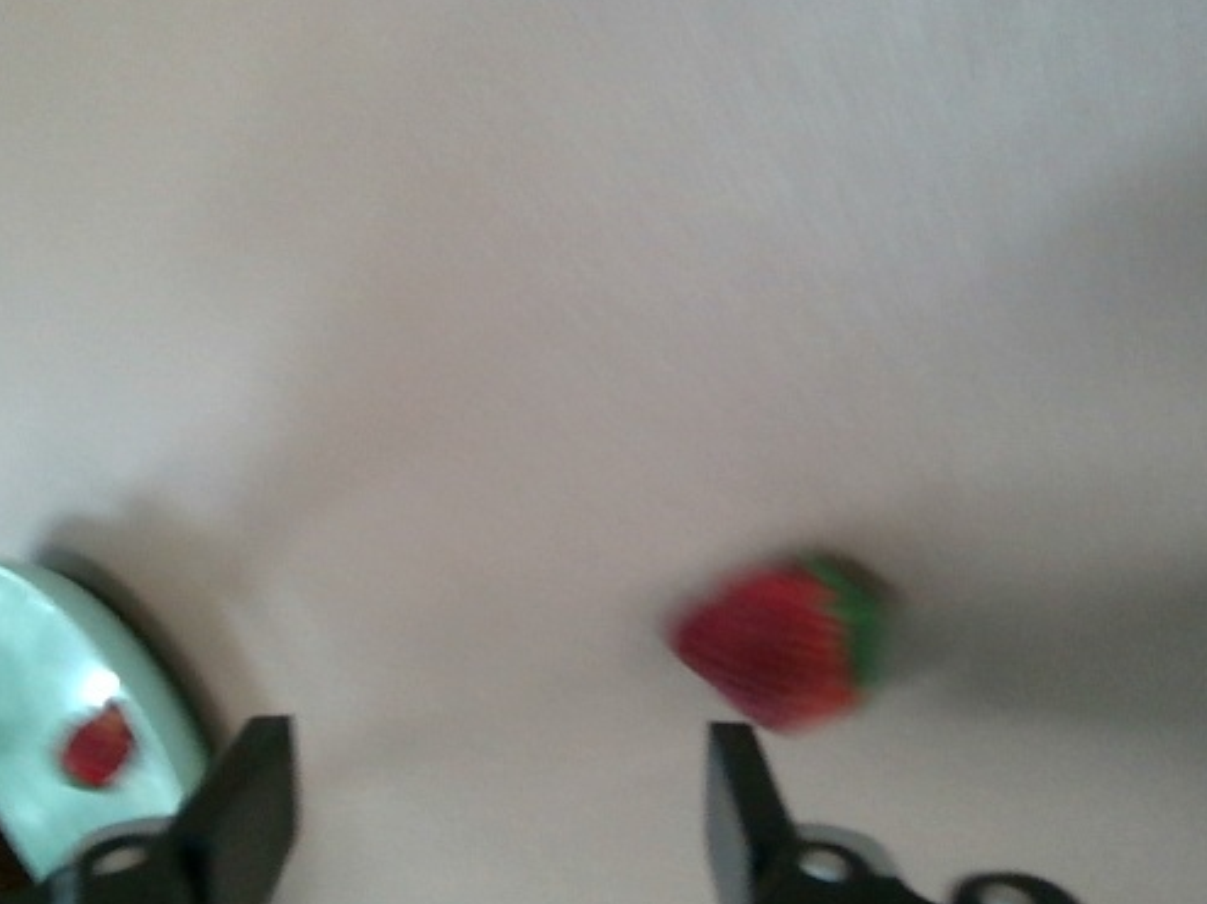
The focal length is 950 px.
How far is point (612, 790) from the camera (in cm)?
24.9
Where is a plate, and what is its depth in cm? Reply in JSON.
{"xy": [13, 673], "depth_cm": 45.5}
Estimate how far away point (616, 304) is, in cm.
20.4
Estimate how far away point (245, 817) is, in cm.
13.2
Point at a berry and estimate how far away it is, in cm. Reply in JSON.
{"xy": [780, 641], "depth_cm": 18.9}
